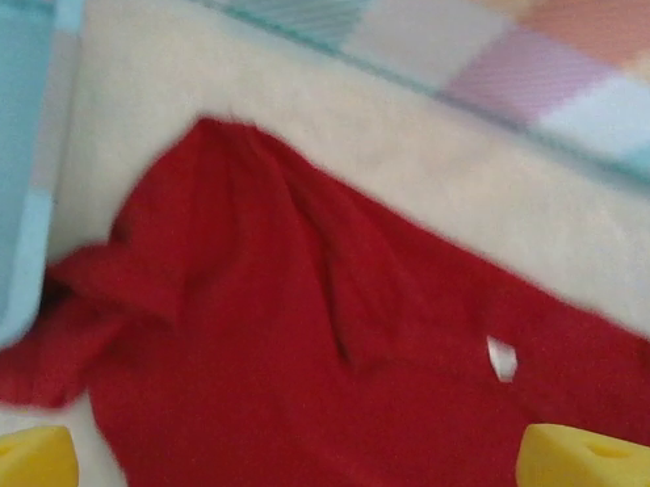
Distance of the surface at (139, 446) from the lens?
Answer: about 26.8 centimeters
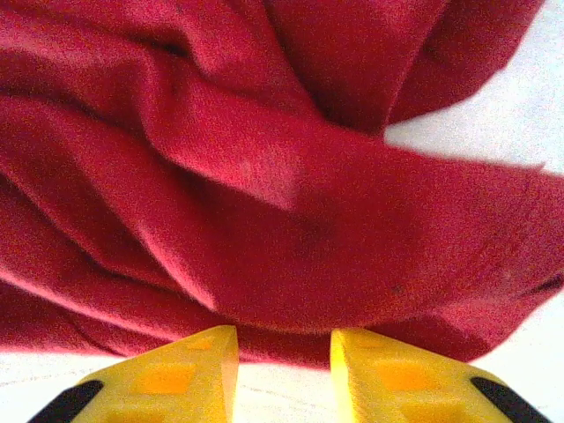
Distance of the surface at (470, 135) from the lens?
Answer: about 11.0 centimeters
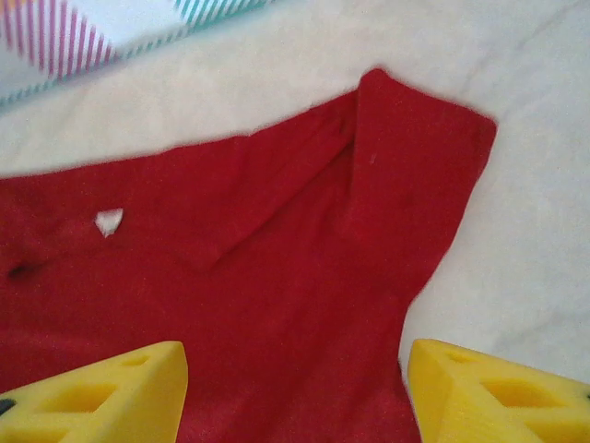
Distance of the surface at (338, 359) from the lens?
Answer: about 28.9 centimeters
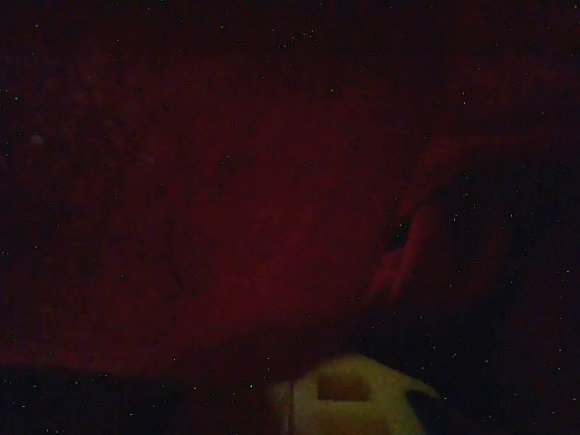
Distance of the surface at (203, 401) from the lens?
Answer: about 6.2 centimeters
